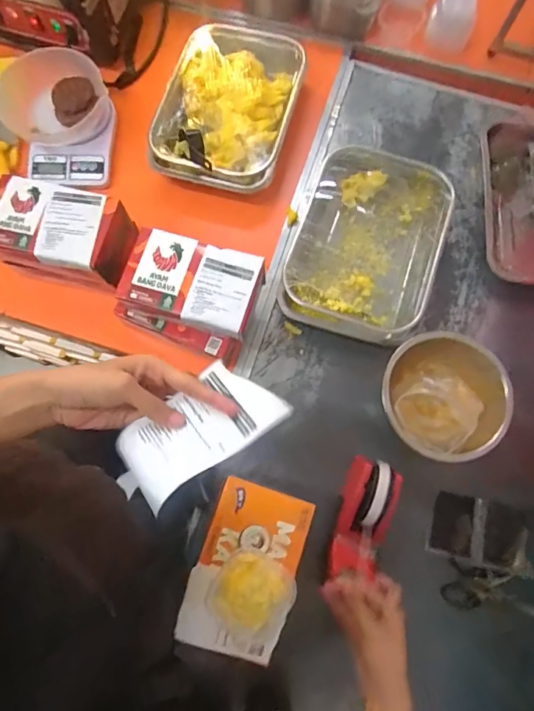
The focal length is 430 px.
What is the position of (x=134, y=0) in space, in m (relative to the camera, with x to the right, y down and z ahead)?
(-0.255, -0.688, 0.823)

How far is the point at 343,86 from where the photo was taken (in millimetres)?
791

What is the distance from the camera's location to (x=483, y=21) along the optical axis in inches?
40.85

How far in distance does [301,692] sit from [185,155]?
843 millimetres

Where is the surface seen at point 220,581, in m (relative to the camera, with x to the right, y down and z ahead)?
(-0.050, 0.240, 0.452)

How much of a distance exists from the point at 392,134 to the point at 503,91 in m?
0.237

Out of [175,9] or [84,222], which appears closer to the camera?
[84,222]

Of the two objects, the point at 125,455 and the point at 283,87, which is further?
the point at 283,87

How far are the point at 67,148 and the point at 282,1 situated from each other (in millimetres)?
500

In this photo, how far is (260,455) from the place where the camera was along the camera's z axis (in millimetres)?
632

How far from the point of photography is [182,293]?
0.561 m

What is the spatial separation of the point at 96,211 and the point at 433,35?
0.723 m

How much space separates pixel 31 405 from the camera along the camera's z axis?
35.6cm

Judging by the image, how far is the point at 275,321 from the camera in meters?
0.689

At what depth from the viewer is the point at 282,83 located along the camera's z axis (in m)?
0.751

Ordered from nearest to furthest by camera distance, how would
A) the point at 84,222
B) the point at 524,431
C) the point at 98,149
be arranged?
1. the point at 84,222
2. the point at 524,431
3. the point at 98,149

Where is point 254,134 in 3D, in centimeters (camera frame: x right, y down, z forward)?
(-2.1, -37.0, 71.0)

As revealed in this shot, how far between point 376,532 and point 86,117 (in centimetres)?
78.3

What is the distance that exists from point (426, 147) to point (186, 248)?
0.502 m

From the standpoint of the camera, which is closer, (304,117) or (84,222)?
(84,222)

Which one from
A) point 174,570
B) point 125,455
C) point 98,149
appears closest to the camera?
point 125,455

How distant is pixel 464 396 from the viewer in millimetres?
598

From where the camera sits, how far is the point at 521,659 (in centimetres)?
66.5
